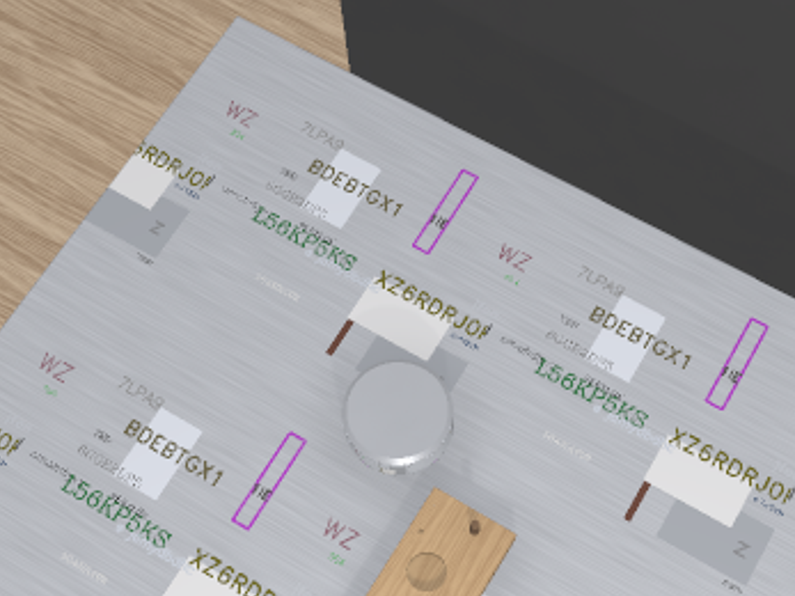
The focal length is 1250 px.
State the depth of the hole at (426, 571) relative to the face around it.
0.7 cm
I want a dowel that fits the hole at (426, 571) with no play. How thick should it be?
3.0 cm
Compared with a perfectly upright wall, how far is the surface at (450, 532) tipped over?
90 deg
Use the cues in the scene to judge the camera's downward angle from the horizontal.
66 deg
